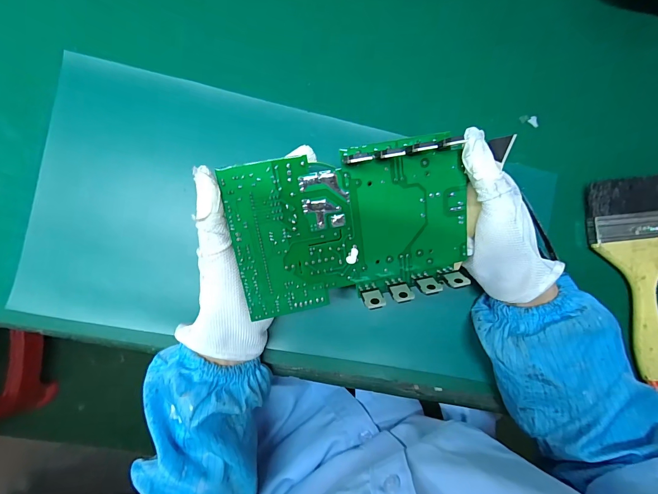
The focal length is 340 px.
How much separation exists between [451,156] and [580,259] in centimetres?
21.5

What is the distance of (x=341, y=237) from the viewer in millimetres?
257

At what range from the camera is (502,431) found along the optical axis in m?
0.42

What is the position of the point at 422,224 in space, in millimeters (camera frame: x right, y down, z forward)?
(72, -18, 265)

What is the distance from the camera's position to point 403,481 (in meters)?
0.22

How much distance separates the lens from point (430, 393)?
0.33 metres

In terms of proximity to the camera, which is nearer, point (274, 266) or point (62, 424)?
point (274, 266)

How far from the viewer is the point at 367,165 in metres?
0.24

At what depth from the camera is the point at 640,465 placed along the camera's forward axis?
0.25 m

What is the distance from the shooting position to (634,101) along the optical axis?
0.36 metres

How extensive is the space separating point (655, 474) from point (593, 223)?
8.24 inches

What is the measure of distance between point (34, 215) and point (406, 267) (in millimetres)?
323

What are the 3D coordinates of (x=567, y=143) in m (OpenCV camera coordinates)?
(0.257, -0.111, 0.368)

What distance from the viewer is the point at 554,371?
0.27 metres

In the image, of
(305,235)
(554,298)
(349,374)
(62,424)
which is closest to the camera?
(305,235)

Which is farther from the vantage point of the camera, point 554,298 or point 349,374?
point 349,374

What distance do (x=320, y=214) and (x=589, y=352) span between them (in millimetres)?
236

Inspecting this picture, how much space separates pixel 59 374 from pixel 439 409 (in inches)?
41.23

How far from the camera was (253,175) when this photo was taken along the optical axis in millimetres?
232

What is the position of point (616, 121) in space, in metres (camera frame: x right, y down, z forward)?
(0.302, -0.132, 0.358)

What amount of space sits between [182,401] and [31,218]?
0.21 m

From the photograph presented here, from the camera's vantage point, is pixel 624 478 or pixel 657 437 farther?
pixel 657 437

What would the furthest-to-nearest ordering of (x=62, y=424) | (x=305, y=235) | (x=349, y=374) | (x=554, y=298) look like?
(x=62, y=424) > (x=349, y=374) > (x=554, y=298) > (x=305, y=235)
